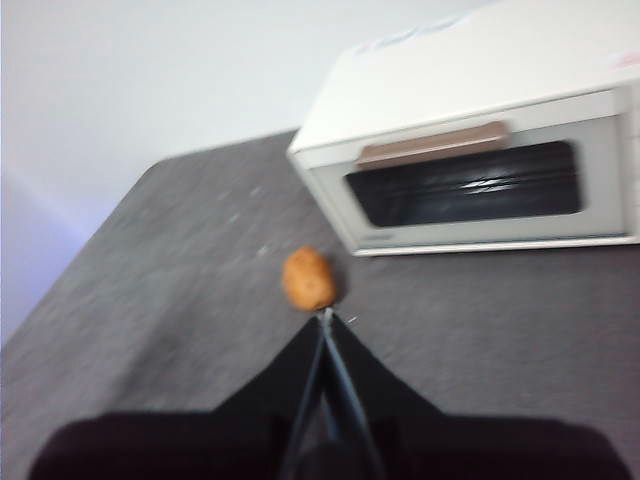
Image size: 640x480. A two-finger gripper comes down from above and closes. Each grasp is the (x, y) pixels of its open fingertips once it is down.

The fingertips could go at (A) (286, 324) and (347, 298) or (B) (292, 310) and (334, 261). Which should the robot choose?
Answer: B

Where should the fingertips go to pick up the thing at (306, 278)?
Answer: [[282, 296], [339, 270]]

